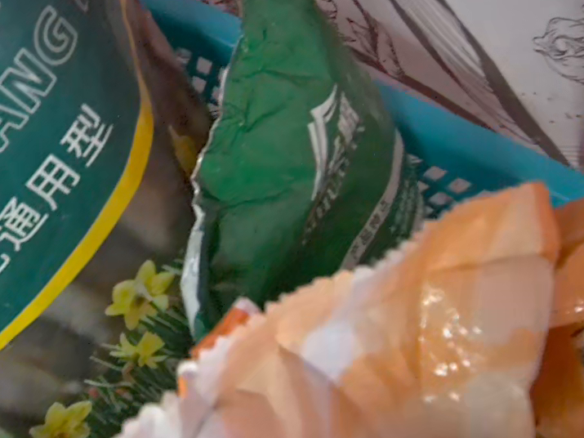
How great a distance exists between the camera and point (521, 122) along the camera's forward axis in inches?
14.88

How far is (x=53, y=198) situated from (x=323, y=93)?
3.61 inches

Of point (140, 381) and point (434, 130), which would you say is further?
point (434, 130)

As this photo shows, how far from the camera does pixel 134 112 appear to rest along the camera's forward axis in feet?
0.435

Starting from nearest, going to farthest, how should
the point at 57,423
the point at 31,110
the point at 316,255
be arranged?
the point at 31,110 < the point at 57,423 < the point at 316,255

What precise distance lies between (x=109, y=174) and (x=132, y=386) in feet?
0.252

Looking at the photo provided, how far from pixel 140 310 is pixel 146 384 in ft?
0.106

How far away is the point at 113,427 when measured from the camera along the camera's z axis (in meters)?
0.177

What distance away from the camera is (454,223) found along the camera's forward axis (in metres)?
0.116

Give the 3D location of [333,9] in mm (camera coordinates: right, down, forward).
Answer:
(21, -119, 362)

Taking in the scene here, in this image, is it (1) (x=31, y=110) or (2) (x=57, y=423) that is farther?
(2) (x=57, y=423)

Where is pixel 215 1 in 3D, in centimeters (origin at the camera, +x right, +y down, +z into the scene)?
(-4.8, -12.6, 34.4)

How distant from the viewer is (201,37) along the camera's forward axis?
9.10 inches

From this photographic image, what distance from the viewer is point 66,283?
0.135 meters

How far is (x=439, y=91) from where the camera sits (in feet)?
1.212

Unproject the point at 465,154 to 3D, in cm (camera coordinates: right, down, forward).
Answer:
(6.2, -2.4, 25.0)

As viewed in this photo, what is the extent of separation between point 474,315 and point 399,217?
0.115m

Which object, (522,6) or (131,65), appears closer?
(131,65)

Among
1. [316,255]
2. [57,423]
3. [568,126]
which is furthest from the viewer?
[568,126]

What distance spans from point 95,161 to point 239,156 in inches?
1.92

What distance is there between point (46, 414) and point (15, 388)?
1.7 cm

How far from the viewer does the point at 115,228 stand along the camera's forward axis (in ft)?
0.452

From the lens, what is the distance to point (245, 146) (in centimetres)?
16.4
